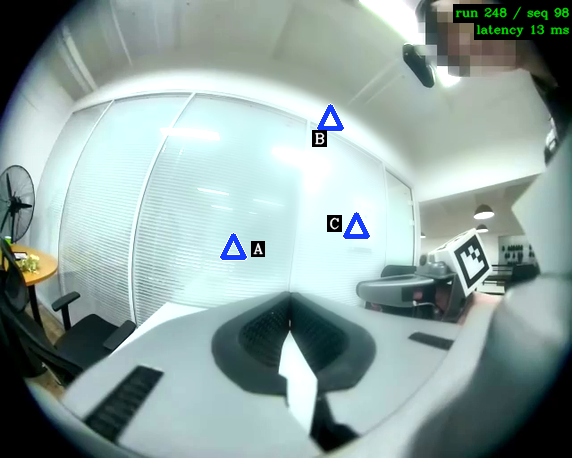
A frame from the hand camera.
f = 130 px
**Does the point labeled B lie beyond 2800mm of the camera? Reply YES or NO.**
NO.

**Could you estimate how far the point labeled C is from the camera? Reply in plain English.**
I'd estimate 1110mm.

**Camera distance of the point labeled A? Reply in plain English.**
Looks like 785mm.

